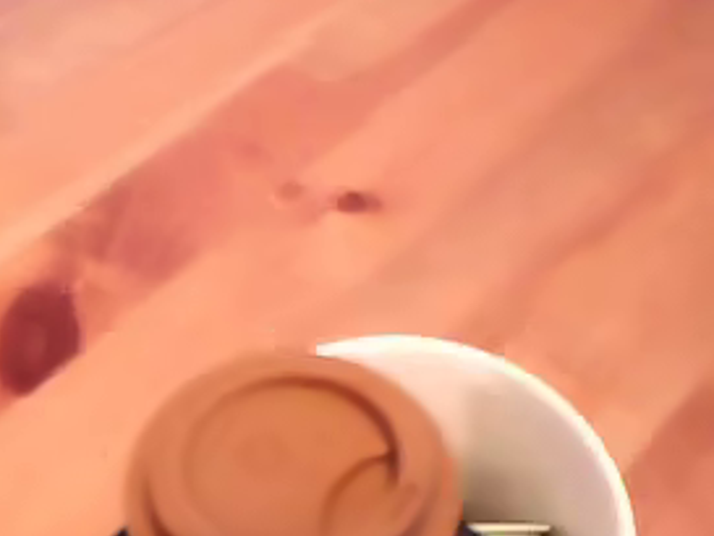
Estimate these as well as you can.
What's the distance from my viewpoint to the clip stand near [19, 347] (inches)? Clip stand not visible.
